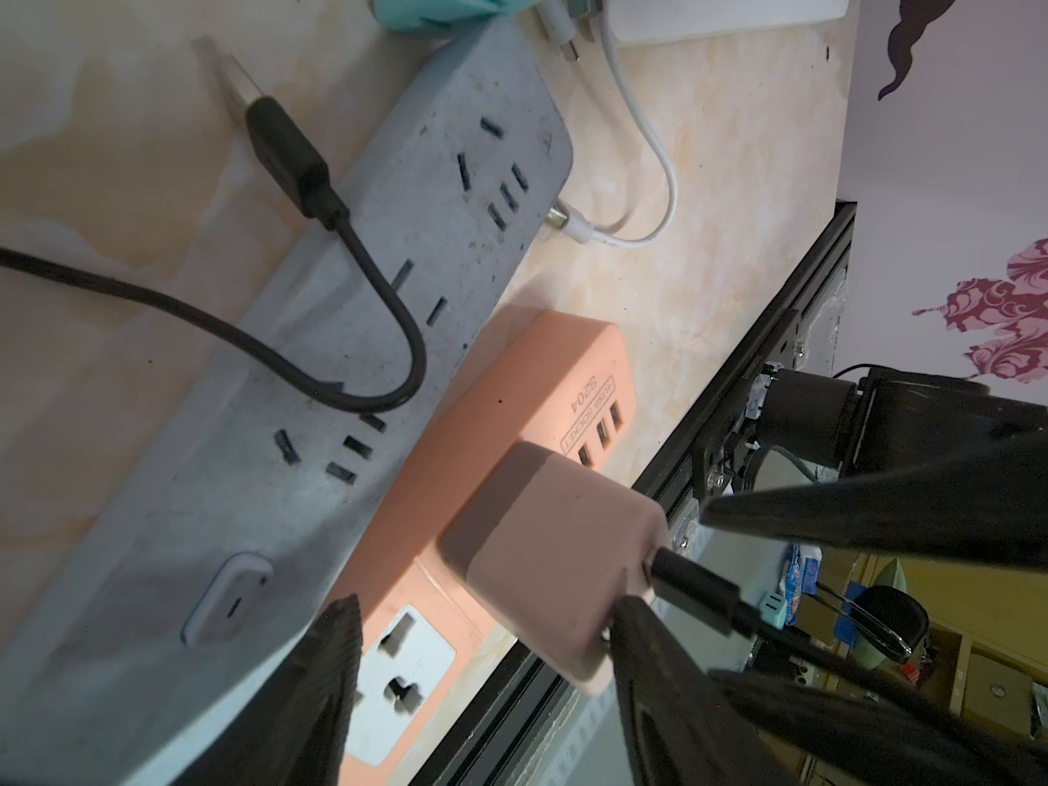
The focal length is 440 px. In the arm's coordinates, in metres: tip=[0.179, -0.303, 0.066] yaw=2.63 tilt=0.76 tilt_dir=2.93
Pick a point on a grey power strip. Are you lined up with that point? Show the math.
Grey power strip: pixel (110, 702)
Where the gripper would land, going straight down: (404, 560)
Gap right in the picture ≈ -0.061 m
Gap up in the picture ≈ 0.002 m
Picture right, in the arm's axes = (cos(yaw), sin(yaw)) = (cos(2.63), sin(2.63)) = (-0.872, 0.490)
Picture up, in the arm's axes = (-sin(yaw), cos(yaw)) = (-0.490, -0.872)
Move = gap right × picture right + gap up × picture up = -0.061 × (-0.872, 0.490) + 0.002 × (-0.490, -0.872) = (0.052, -0.032) m
Goal = tip + move = (0.179, -0.303) + (0.052, -0.032) = (0.231, -0.335) m
Distance to move = √(0.052² + (-0.032)²) = 0.061 m
Lined up (within 0.02 m)? 0.061 ≥ 0.02, so no
